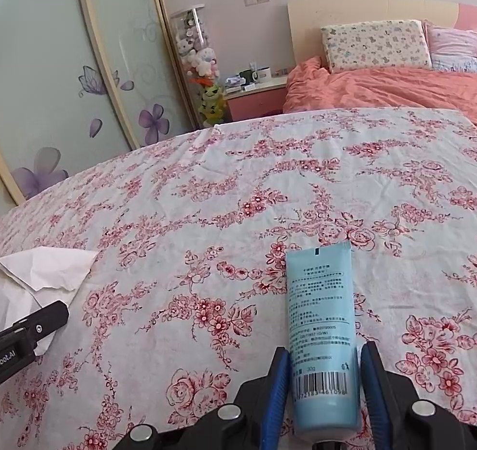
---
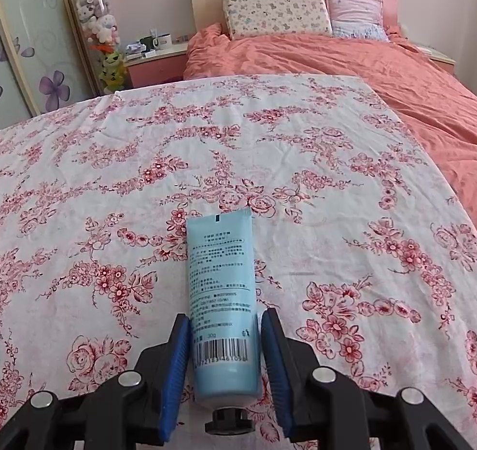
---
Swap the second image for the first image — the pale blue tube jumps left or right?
right
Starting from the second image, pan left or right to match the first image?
left
